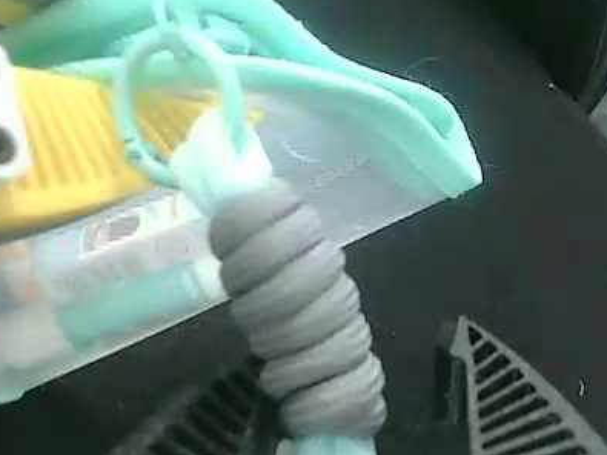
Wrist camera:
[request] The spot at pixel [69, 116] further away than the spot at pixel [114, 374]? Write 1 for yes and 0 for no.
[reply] 0
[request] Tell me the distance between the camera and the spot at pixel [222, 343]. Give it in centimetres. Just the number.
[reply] 32.8
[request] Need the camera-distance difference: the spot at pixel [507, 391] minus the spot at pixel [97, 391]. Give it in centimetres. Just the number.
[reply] -19.0
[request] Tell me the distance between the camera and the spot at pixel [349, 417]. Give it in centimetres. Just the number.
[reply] 10.6
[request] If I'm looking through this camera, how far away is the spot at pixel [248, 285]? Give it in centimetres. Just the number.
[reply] 10.4
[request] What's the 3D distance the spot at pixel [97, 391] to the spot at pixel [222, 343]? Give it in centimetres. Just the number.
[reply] 5.8
